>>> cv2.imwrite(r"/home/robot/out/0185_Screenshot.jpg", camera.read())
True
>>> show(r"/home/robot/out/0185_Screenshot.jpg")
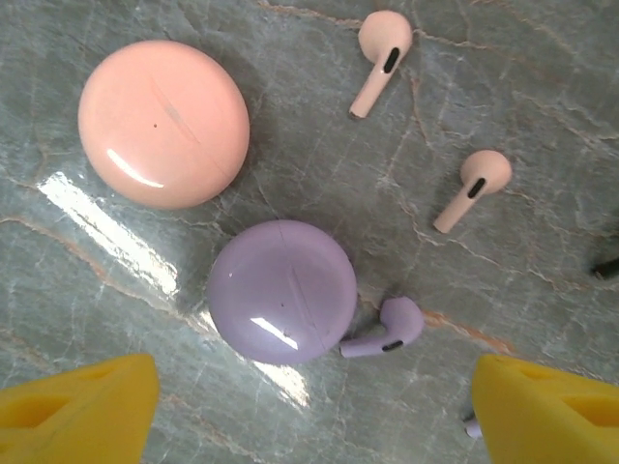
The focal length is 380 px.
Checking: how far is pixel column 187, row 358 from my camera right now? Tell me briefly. Maybe 141 mm.
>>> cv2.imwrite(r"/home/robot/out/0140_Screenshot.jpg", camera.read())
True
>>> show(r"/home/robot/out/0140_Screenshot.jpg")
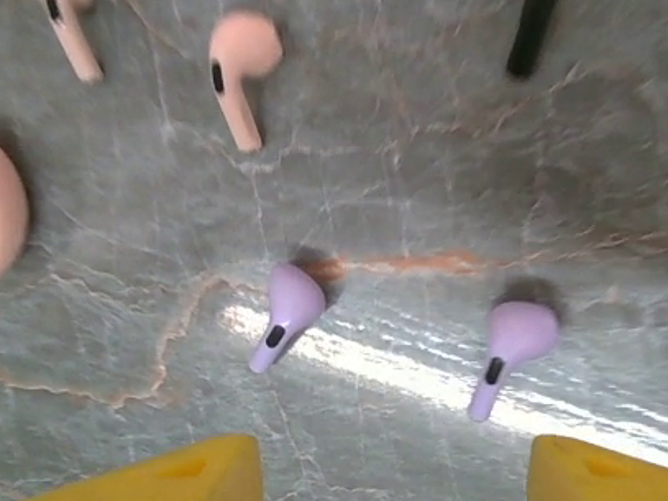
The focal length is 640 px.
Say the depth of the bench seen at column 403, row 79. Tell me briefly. I'd estimate 146 mm.
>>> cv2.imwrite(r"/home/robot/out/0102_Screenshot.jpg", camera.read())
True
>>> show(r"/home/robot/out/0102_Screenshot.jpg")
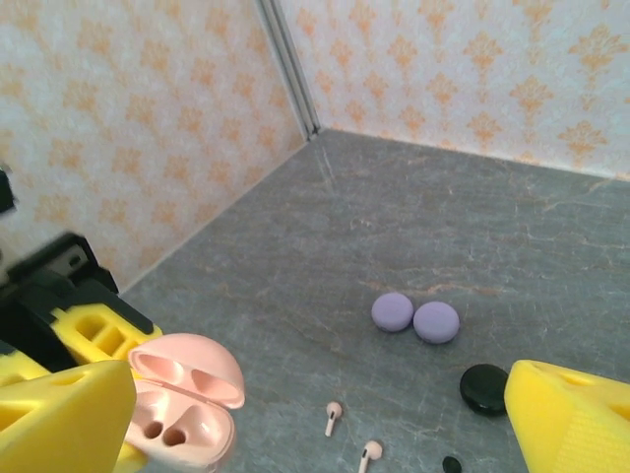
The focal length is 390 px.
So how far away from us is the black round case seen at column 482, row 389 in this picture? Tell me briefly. Maybe 355 mm.
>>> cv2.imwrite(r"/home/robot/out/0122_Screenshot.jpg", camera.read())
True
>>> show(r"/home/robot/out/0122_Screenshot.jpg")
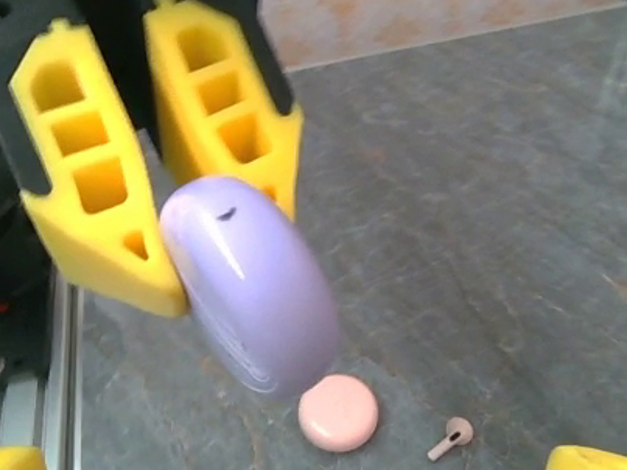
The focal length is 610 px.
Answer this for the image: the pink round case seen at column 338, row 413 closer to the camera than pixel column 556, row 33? Yes
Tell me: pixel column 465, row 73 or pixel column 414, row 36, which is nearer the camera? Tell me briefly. I'd say pixel column 465, row 73.
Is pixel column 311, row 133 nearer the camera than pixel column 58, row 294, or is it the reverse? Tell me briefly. Pixel column 58, row 294, I think.
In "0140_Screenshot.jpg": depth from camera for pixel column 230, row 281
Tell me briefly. Looks like 176 mm.
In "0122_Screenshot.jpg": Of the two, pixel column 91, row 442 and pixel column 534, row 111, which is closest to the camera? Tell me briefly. Pixel column 91, row 442, by the look of it.
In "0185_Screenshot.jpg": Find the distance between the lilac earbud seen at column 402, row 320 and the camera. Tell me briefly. It's roughly 134 mm from the lens.
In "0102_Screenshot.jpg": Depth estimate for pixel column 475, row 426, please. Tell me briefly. The camera is 353 mm from pixel column 475, row 426.
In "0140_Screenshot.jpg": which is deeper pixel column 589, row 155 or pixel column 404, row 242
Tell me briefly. Pixel column 404, row 242, by depth.
